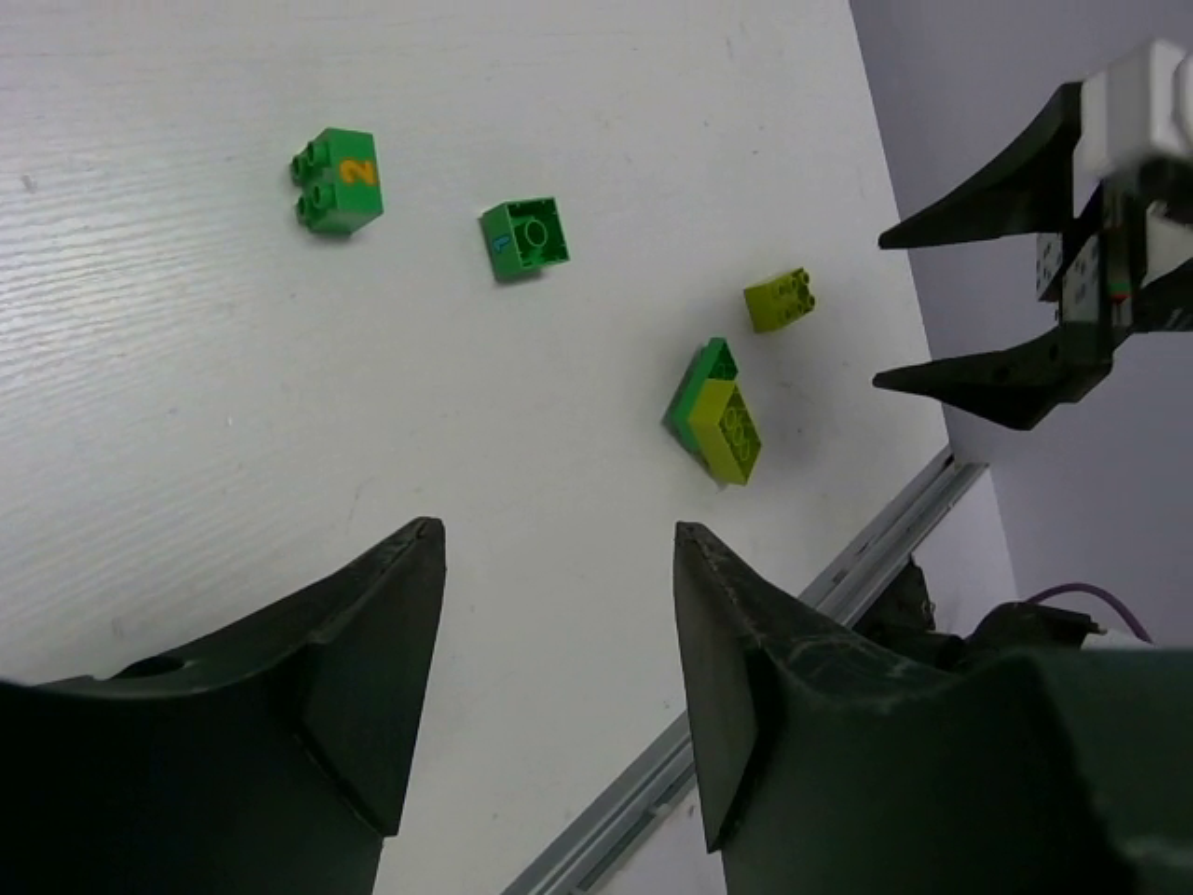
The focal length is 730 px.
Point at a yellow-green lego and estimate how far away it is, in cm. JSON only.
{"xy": [776, 302], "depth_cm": 48.2}
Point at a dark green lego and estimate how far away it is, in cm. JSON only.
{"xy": [338, 172], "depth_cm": 27.6}
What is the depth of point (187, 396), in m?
0.27
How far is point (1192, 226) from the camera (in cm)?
28.7
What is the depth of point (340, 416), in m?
0.31
